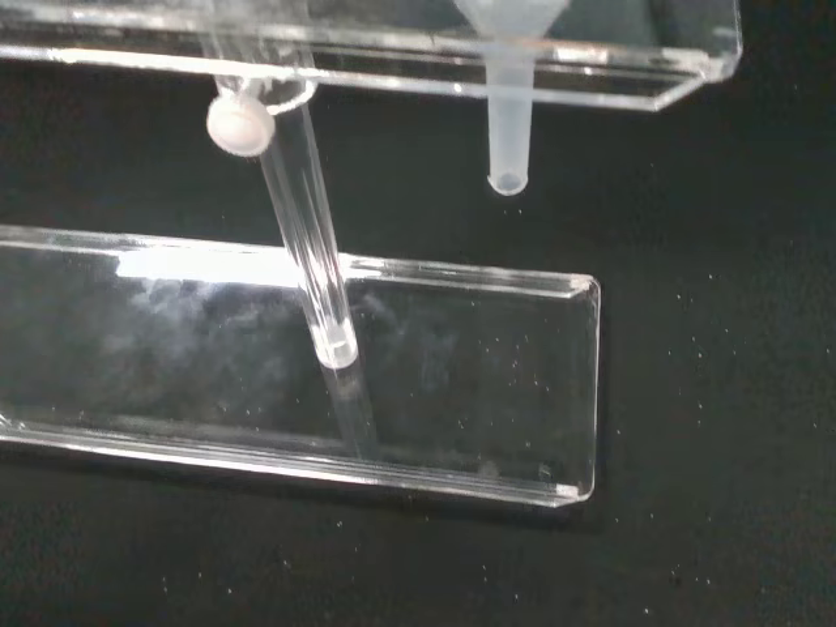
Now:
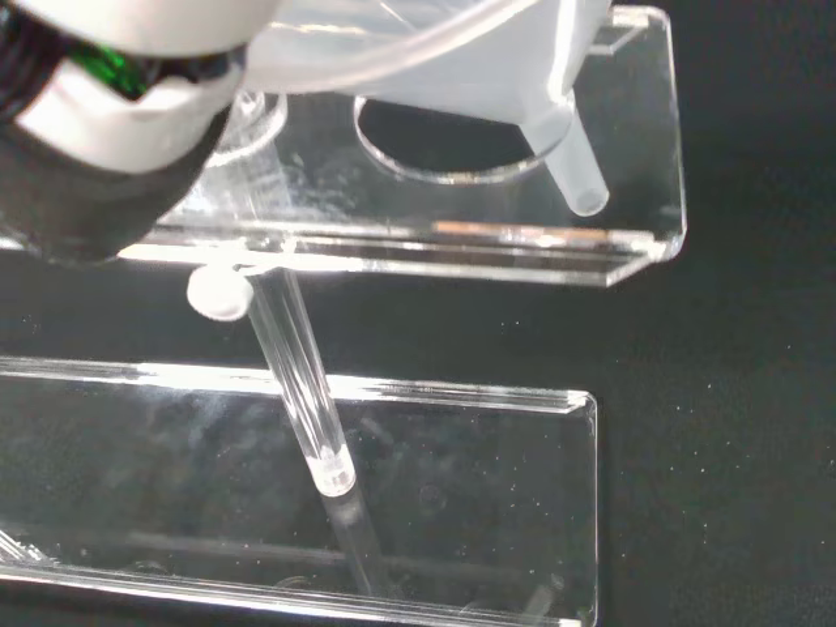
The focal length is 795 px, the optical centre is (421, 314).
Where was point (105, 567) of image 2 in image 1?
[103, 430]
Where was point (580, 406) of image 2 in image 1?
[583, 290]
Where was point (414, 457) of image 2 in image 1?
[415, 335]
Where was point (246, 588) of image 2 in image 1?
[246, 451]
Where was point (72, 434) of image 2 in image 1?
[67, 302]
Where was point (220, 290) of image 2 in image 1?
[242, 120]
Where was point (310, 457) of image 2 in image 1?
[314, 326]
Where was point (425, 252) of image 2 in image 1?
[464, 69]
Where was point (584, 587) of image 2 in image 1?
[580, 459]
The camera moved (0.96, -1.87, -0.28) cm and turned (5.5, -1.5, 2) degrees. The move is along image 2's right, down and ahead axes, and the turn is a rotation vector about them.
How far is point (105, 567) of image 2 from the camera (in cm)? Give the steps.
Same point in image 1: (103, 430)
Lens distortion: small
Corrected for the turn = (103, 430) rotated by (-5.5, 1.5, -2) degrees = (127, 519)
Parallax in y = 519 − 567 = -48 px
Pixels from centre = 519 − 314 = 205 px
Depth = (focal length × move down − pixels from centre × move ahead) / parallax = (795 × (-1.87) − 205 × (-0.28)) / (-48) = (-1486.65 − (-57.4)) / (-48) = -1429.25 / (-48) = 29.8 cm
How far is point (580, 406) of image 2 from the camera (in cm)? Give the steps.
Same point in image 1: (583, 290)
Lens distortion: small
Corrected for the turn = (583, 290) rotated by (-5.5, 1.5, -2) degrees = (605, 360)
Parallax in y = 360 − 406 = -46 px
Pixels from centre = 360 − 314 = 46 px
Depth = (focal length × move down − pixels from centre × move ahead) / parallax = (795 × (-1.87) − 46 × (-0.28)) / (-46) = (-1486.65 − (-12.88)) / (-46) = -1473.77 / (-46) = 32.0 cm
